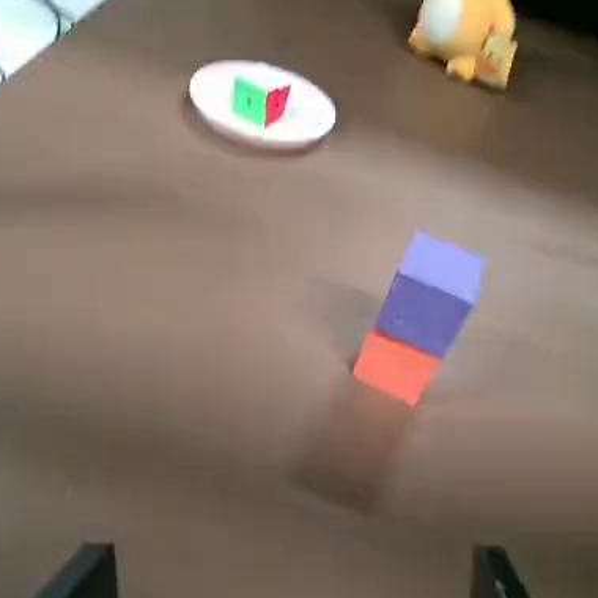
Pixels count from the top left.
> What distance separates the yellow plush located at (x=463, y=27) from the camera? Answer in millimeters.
Maybe 967 millimeters.
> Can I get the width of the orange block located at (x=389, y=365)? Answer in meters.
Something like 0.059 meters.
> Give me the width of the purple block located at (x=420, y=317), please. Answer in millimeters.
roughly 57 millimeters
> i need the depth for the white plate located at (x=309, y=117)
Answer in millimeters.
Depth: 778 millimeters.
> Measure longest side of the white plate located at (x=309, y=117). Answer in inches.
I'd say 7.2 inches.
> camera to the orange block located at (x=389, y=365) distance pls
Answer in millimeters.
It's 502 millimeters away.
